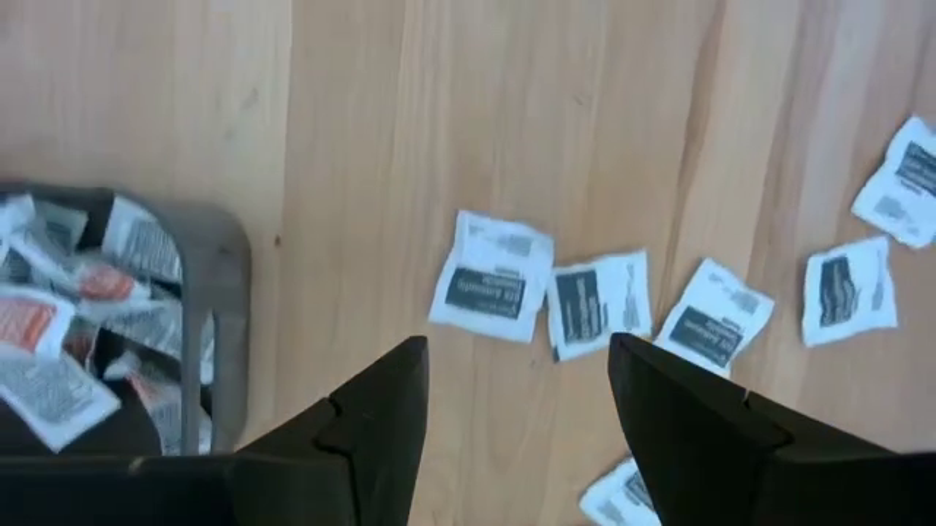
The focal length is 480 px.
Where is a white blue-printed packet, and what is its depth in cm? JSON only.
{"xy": [600, 290], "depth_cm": 23.3}
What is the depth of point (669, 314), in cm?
24.0
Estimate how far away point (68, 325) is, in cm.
18.5
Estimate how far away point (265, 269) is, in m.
0.213
